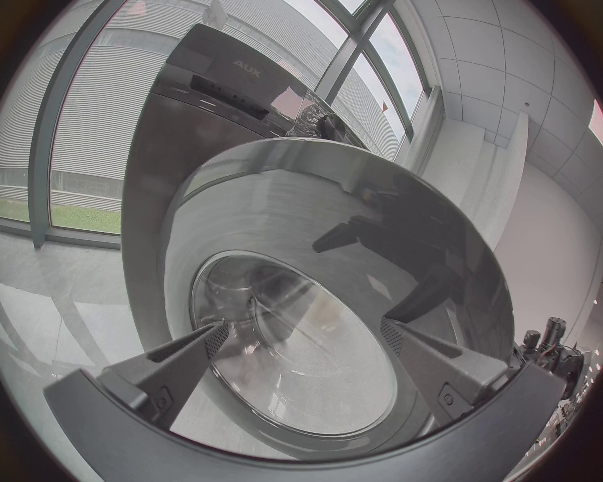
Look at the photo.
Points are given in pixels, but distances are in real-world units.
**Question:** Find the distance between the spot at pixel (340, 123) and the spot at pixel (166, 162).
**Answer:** roughly 12.2 inches

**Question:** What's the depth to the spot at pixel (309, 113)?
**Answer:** roughly 9.3 inches

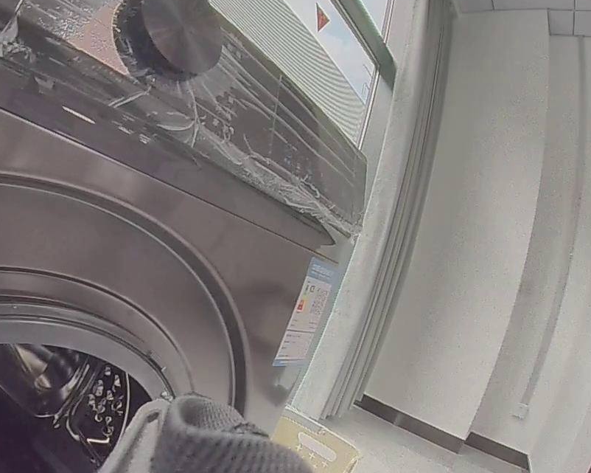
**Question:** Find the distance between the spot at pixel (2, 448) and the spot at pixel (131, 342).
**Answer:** roughly 11.2 inches

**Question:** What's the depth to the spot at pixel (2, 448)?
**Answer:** roughly 12.2 inches

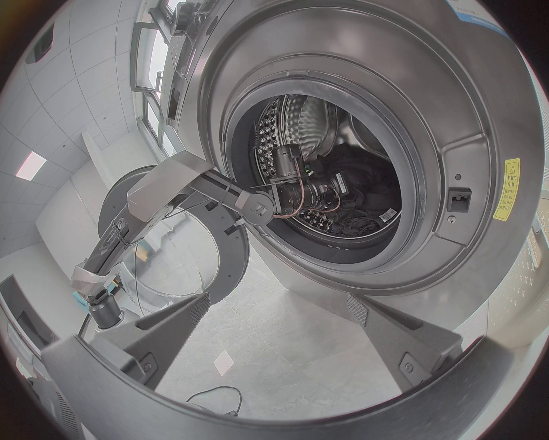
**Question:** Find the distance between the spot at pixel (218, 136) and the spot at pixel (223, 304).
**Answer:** roughly 32.0 inches

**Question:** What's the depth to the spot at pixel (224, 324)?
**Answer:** roughly 24.1 inches

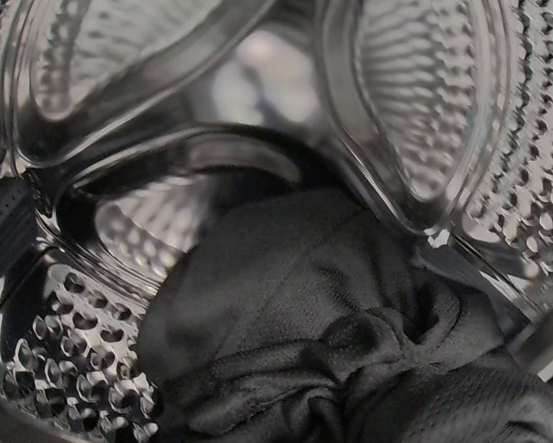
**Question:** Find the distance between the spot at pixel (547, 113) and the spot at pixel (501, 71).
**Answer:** roughly 2.9 inches

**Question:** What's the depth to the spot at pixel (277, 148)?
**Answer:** roughly 9.0 inches

